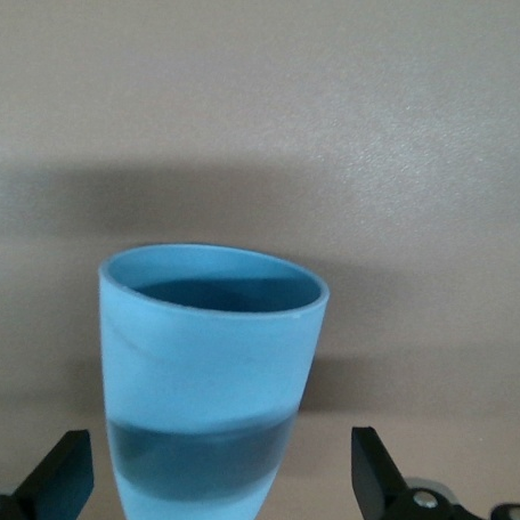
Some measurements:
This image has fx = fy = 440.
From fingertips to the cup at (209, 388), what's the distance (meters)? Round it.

Around 0.04 meters.

